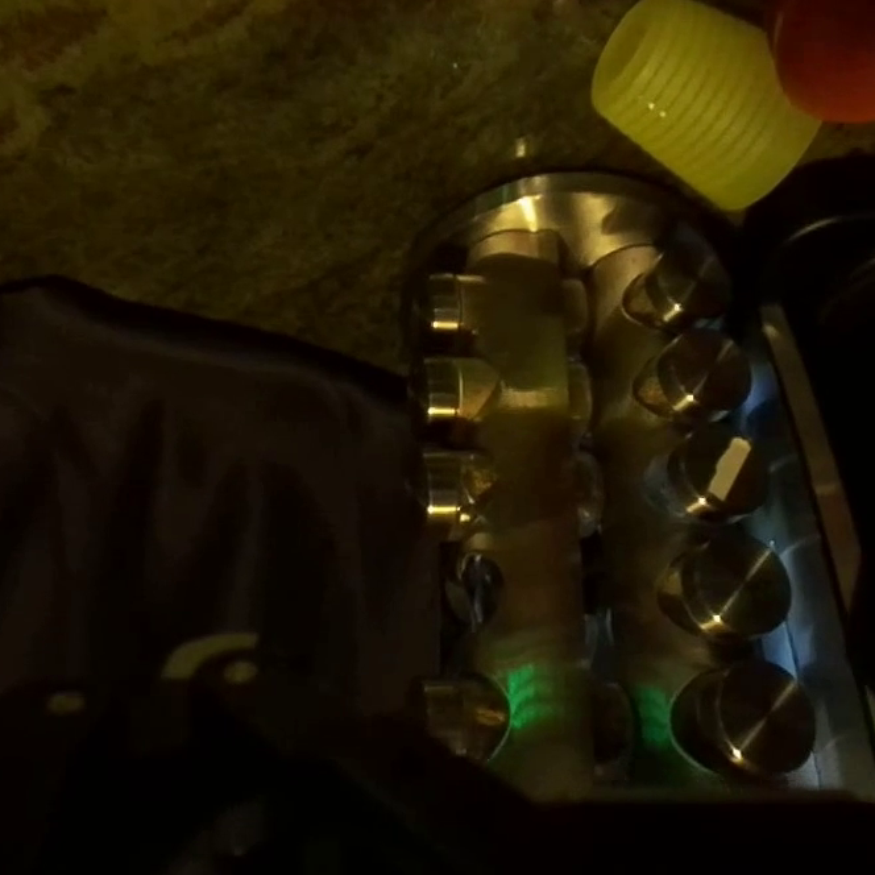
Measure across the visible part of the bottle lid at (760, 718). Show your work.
Physical size ≈ 5.2 cm
Edge pixels: (680, 745), (809, 702)
Size in the image = √((809 − 680)² + (745 − 702)²) = 136 px
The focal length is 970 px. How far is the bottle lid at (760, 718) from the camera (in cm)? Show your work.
Depth = focal length × physical size ÷ size in the image = 970 × 5.2 ÷ 136 = 37.1 cm
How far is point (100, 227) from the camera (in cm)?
56.5
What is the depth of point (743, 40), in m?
0.416
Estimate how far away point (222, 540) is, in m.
0.665
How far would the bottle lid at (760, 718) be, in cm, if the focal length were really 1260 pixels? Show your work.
Depth = focal length × physical size ÷ size in the image = 1260 × 5.2 ÷ 136 = 48.2 cm
